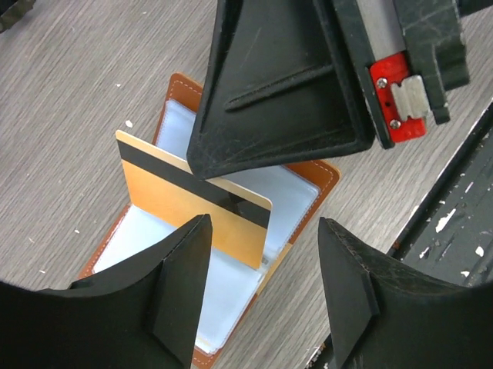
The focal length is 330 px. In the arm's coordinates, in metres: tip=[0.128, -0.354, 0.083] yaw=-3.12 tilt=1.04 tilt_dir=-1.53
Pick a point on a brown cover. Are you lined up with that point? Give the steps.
Brown cover: pixel (316, 171)
Spot straight below the gripper: (262, 226)
Gap right in the image ≈ 0.027 m
Gap up in the image ≈ 0.028 m
Image right, in the arm's axes = (cos(yaw), sin(yaw)) = (cos(-3.12), sin(-3.12)) = (-1.000, -0.022)
Image up, in the arm's axes = (-sin(yaw), cos(yaw)) = (0.022, -1.000)
Move = gap right × image right + gap up × image up = 0.027 × (-1.000, -0.022) + 0.028 × (0.022, -1.000) = (-0.026, -0.029) m
Goal = tip + move = (0.128, -0.354) + (-0.026, -0.029) = (0.102, -0.383) m
Length of the move = √((-0.026)² + (-0.029)²) = 0.039 m
Lined up (within 0.02 m)? 0.039 ≥ 0.02, so no
